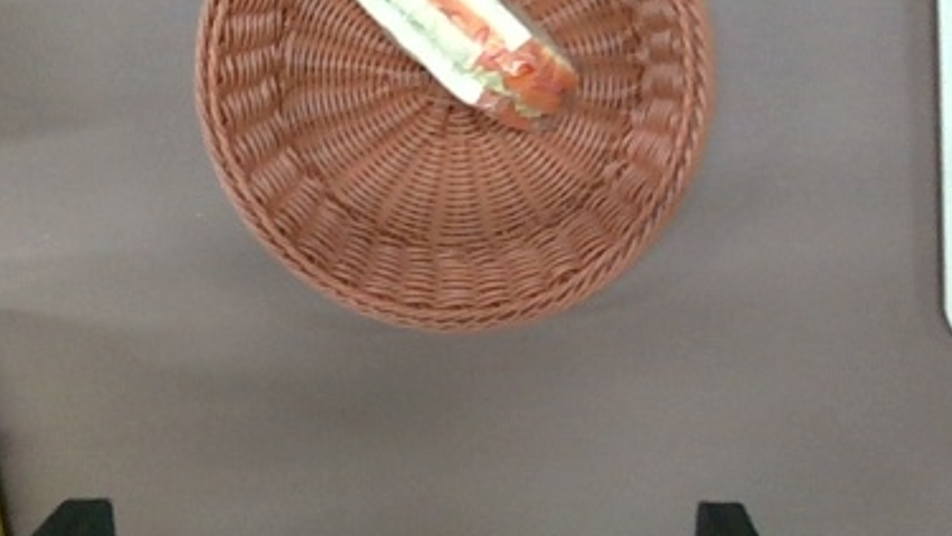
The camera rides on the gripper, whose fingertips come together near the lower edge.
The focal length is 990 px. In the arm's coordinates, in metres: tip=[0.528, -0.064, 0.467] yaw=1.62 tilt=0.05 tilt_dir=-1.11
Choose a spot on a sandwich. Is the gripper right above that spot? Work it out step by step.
Sandwich: at (460, 19)
Going straight down, the gripper lands at: (497, 149)
Error right in the image ≈ -0.014 m
Error up in the image ≈ 0.080 m
Image right, in the arm's axes = (cos(yaw), sin(yaw)) = (cos(1.62), sin(1.62)) = (-0.049, 0.999)
Image up, in the arm's axes = (-sin(yaw), cos(yaw)) = (-0.999, -0.049)
Move = error right × image right + error up × image up = -0.014 × (-0.049, 0.999) + 0.080 × (-0.999, -0.049) = (-0.079, -0.018) m
New position = tip + move = (0.528, -0.064) + (-0.079, -0.018) = (0.449, -0.082) m
Length of the move = √((-0.079)² + (-0.018)²) = 0.081 m
Lined up (within 0.02 m)? 0.081 ≥ 0.02, so no
